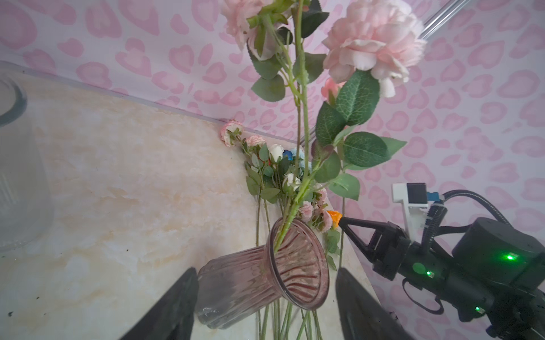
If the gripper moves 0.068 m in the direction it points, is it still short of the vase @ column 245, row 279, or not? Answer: Yes
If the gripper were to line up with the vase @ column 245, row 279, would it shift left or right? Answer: left
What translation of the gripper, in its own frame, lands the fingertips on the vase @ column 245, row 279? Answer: Left by 0.025 m; down by 0.147 m; forward by 0.105 m
